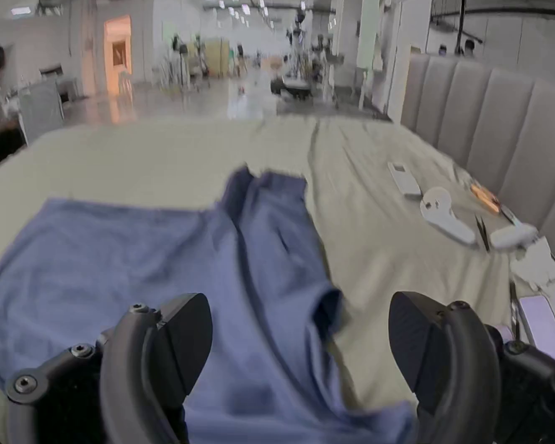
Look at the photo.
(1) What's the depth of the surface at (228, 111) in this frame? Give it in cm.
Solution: 317.3 cm
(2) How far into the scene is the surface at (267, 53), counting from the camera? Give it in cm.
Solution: 565.4 cm
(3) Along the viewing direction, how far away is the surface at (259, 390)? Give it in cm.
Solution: 19.2 cm
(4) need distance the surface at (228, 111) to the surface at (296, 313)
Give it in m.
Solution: 3.471 m
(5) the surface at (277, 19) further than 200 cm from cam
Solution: yes
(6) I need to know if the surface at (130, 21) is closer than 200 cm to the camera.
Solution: no
